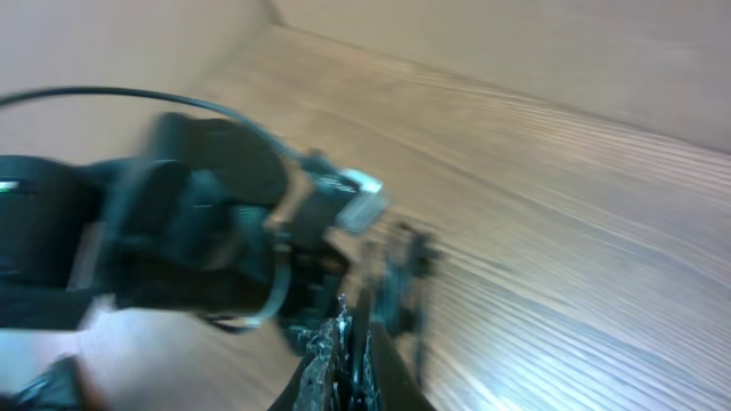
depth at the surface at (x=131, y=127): 0.878 meters
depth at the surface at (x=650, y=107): 0.446 meters
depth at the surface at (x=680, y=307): 0.357 meters
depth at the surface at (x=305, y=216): 0.283 meters
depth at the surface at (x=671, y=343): 0.345 meters
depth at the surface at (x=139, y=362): 0.526 meters
